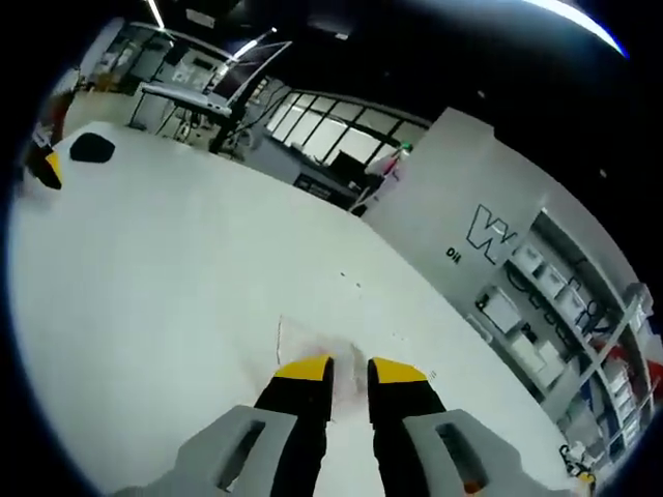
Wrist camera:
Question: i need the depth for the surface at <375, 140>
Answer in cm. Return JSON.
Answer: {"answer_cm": 368.2}

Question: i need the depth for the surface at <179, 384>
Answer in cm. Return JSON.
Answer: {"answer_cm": 9.2}

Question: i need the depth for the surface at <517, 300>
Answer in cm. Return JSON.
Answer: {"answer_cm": 193.0}

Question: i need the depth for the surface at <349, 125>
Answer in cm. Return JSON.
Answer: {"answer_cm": 400.8}

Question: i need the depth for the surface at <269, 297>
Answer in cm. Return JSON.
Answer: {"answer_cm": 22.7}

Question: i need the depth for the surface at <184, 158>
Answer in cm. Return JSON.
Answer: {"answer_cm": 35.5}

